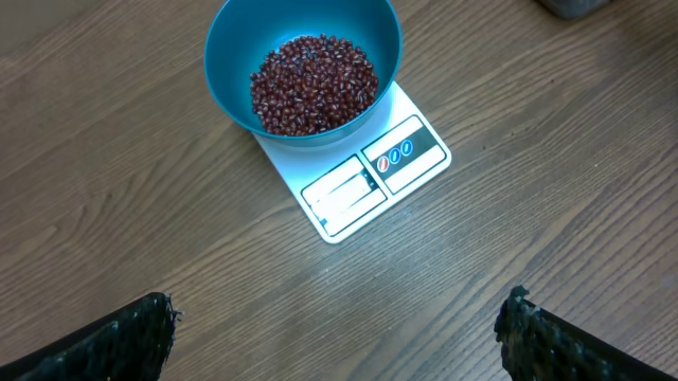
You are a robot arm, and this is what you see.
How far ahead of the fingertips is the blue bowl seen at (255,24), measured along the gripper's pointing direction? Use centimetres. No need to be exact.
30
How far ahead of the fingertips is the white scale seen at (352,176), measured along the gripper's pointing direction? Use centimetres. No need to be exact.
24
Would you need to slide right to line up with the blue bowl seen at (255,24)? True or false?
False
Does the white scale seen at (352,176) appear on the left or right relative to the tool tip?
right
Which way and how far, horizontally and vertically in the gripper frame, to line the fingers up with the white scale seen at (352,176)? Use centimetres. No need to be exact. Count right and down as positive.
(1, 7)
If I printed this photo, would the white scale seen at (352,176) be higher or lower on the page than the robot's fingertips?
Higher
